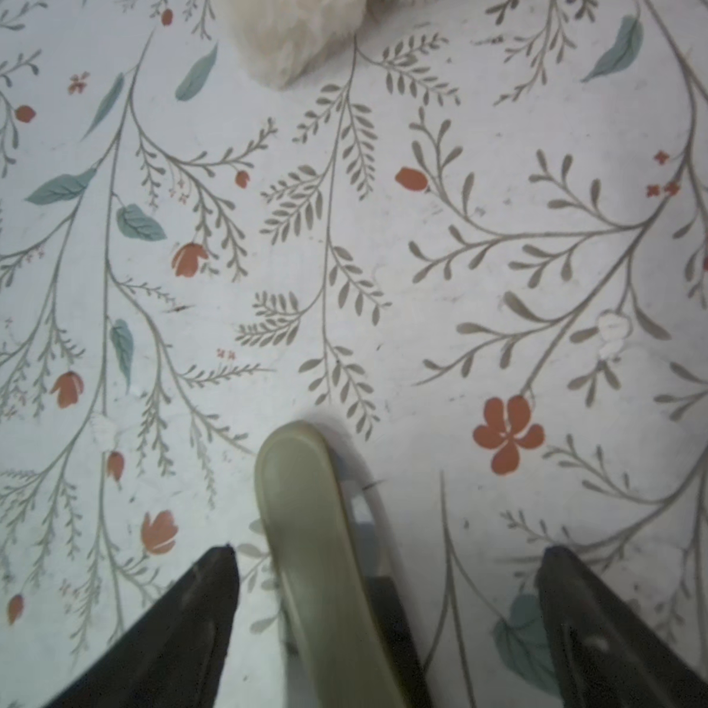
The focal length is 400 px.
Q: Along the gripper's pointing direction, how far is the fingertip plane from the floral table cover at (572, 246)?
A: 2.2 inches
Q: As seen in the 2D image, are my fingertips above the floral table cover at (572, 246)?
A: no
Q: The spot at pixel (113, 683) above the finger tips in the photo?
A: no
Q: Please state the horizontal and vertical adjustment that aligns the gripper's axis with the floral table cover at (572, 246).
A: 2.1 inches to the right, 2.4 inches up
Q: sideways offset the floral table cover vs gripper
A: 2.1 inches to the right
